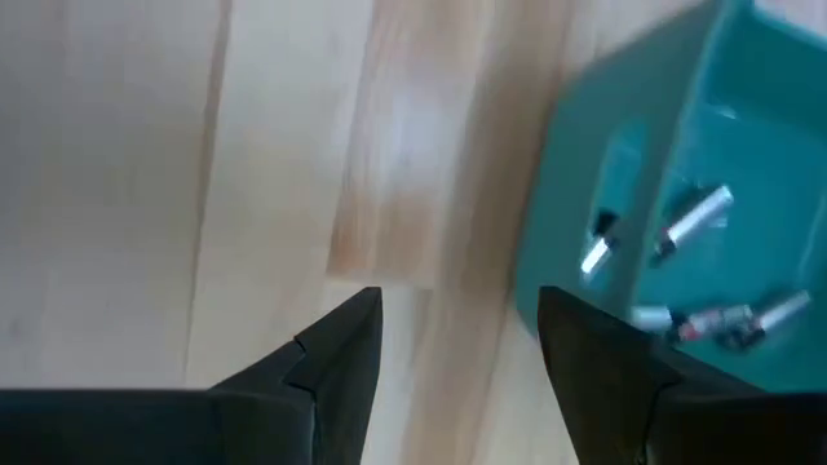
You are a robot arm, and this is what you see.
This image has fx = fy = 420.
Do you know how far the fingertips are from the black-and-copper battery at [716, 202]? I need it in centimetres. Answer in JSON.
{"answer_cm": 15.1}
